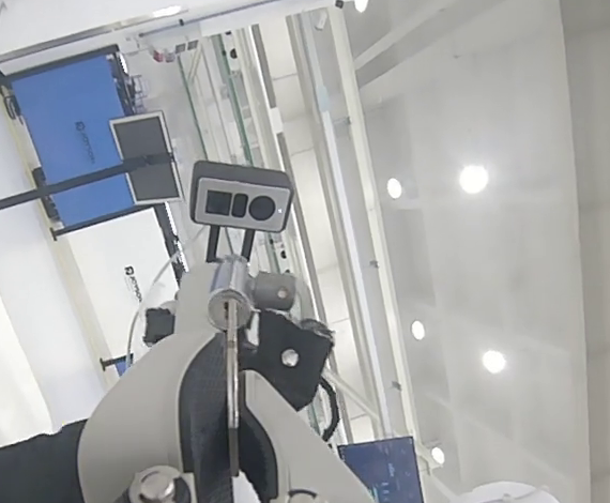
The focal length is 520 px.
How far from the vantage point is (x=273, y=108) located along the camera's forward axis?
247.66 inches

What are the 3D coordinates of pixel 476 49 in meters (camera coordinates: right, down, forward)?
(1.515, -1.770, 5.258)

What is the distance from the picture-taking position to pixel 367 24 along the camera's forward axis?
5.864 meters

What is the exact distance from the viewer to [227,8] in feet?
15.192

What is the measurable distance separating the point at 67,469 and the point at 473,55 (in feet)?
18.555

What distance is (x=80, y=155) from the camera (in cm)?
428.3

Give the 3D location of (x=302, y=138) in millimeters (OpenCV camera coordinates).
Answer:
(-44, -1284, 6427)

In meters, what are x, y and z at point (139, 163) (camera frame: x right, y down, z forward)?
(-0.804, -0.434, 2.563)

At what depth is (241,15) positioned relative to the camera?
182.84 inches

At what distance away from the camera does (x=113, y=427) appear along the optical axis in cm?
9.9

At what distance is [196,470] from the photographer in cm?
9.8

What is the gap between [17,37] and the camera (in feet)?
13.413

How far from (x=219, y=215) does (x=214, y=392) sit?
23.9cm

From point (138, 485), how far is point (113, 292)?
488.3cm

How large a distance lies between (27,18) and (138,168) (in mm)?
2431

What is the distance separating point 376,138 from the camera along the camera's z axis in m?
6.181
